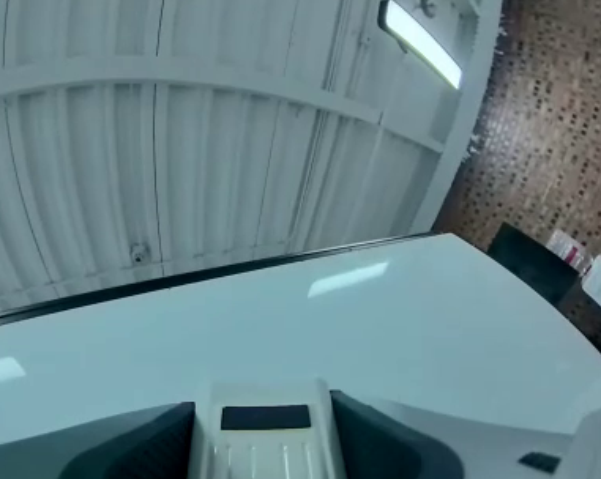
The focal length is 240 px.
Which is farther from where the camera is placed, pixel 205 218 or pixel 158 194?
pixel 205 218

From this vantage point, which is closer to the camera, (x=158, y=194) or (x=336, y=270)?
(x=336, y=270)

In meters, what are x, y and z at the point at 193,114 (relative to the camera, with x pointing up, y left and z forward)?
(0.694, 0.543, 1.156)

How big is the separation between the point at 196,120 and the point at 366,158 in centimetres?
147.1

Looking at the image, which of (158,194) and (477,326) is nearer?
(477,326)

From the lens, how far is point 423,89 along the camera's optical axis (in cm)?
209.8

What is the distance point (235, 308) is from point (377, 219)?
2.62 metres

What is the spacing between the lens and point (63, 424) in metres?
0.08

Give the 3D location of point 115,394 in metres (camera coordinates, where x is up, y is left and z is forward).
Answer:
(-0.111, 0.134, 0.117)

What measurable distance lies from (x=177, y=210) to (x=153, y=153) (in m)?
0.37

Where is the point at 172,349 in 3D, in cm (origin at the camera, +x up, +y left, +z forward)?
(-9.2, 10.8, 17.0)

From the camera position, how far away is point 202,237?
1527mm

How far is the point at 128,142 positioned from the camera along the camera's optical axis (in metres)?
1.01

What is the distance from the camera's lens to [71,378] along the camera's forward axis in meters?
0.11

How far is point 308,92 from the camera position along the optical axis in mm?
1372

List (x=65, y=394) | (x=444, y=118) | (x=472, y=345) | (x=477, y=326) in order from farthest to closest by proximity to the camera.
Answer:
(x=444, y=118) > (x=477, y=326) > (x=472, y=345) > (x=65, y=394)

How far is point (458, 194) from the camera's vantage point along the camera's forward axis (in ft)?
8.12

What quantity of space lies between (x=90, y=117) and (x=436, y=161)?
3.05 meters

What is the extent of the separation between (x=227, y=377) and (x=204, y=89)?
140.6 centimetres

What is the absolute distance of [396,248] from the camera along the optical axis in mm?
505

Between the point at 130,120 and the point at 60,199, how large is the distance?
0.54m

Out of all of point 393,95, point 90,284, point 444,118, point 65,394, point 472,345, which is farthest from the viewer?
point 444,118

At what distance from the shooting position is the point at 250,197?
5.314ft
